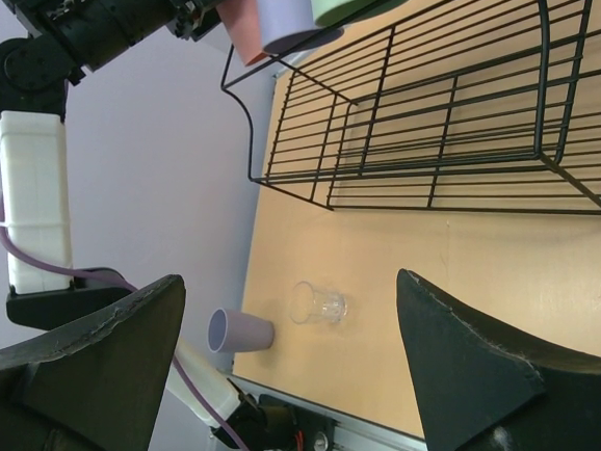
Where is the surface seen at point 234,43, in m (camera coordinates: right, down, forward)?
(-0.077, -0.214, 0.483)

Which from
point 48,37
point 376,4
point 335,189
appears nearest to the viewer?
point 376,4

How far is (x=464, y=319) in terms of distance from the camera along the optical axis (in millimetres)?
96

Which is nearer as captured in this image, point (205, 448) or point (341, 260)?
point (341, 260)

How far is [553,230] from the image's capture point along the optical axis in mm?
412

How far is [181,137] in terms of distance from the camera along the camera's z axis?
91.3cm

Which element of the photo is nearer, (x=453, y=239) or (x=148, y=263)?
(x=453, y=239)

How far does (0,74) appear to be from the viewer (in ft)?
1.194

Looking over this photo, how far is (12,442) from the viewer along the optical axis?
6.3 cm

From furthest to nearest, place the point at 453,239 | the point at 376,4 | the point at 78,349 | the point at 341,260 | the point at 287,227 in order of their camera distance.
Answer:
the point at 287,227, the point at 341,260, the point at 453,239, the point at 376,4, the point at 78,349

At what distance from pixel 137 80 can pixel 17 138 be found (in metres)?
0.547

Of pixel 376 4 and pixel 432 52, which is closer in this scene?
pixel 376 4

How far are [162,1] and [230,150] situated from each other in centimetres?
56.5

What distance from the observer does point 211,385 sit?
530mm

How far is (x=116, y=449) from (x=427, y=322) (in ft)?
0.276

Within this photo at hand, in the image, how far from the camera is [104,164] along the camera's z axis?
2.658 feet

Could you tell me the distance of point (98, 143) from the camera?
807 mm

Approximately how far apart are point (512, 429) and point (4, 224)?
0.455m

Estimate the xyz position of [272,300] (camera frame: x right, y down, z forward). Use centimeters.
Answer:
(-5.2, 14.4, 78.5)

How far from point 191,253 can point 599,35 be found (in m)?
0.768

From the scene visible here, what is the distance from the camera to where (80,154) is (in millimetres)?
786

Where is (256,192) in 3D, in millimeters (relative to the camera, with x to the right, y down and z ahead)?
(-108, -80, 1013)

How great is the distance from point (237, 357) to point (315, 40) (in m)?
0.633
